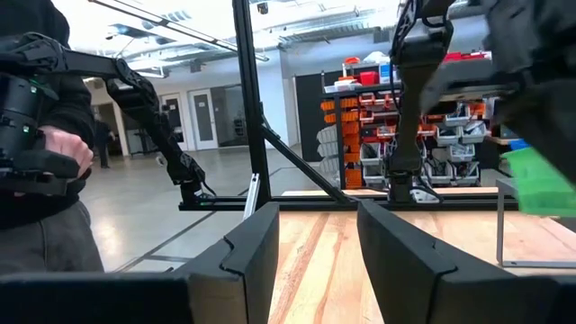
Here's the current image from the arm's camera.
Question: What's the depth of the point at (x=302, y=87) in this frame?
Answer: The camera's distance to the point at (x=302, y=87) comes out to 15.1 feet.

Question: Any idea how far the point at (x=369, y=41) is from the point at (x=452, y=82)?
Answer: In the real scene, the point at (x=369, y=41) and the point at (x=452, y=82) are separated by 17.9 feet, point to point.

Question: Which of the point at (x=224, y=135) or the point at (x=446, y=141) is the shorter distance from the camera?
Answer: Between the point at (x=224, y=135) and the point at (x=446, y=141), the one more in the foreground is the point at (x=446, y=141).

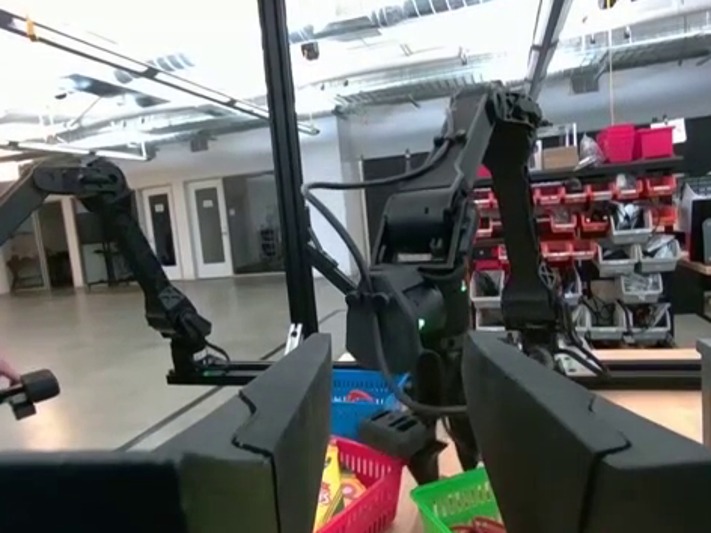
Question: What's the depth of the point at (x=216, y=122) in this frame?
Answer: The camera's distance to the point at (x=216, y=122) comes out to 16.9 feet.

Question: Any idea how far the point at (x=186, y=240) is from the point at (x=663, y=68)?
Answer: In the real scene, the point at (x=186, y=240) and the point at (x=663, y=68) are separated by 15.9 feet, point to point.

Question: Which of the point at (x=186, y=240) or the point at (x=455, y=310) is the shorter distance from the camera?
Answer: Between the point at (x=186, y=240) and the point at (x=455, y=310), the one more in the foreground is the point at (x=455, y=310).

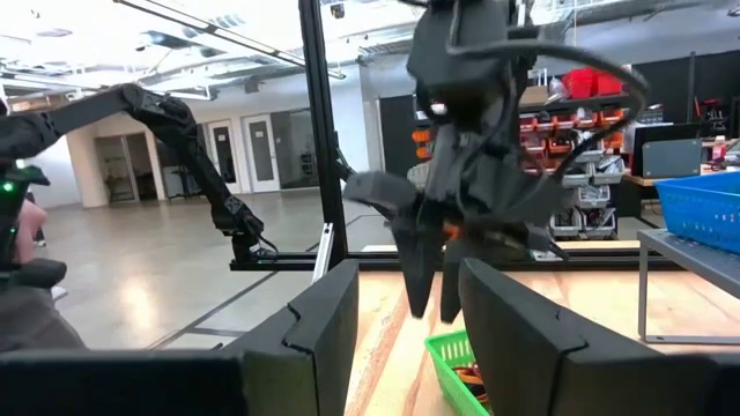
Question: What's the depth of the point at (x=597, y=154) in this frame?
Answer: The camera's distance to the point at (x=597, y=154) comes out to 6.5 feet.

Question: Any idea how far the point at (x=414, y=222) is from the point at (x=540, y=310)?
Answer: In the real scene, the point at (x=414, y=222) and the point at (x=540, y=310) are separated by 0.7 feet, point to point.

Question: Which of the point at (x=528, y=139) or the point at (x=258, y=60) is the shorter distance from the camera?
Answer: Between the point at (x=528, y=139) and the point at (x=258, y=60), the one more in the foreground is the point at (x=528, y=139).

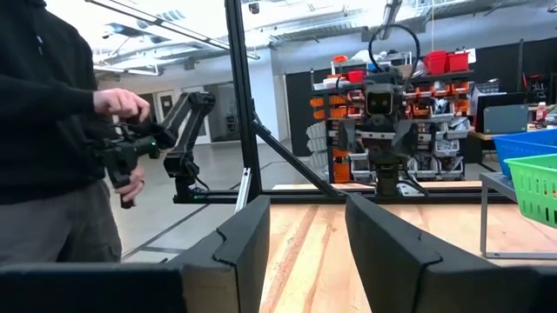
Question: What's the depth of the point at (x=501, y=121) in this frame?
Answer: The camera's distance to the point at (x=501, y=121) comes out to 6.0 feet.

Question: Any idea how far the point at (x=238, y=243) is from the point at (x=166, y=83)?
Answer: In the real scene, the point at (x=238, y=243) and the point at (x=166, y=83) are separated by 18.7 feet, point to point.

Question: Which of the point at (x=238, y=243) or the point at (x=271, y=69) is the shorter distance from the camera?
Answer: Between the point at (x=238, y=243) and the point at (x=271, y=69), the one more in the foreground is the point at (x=238, y=243).

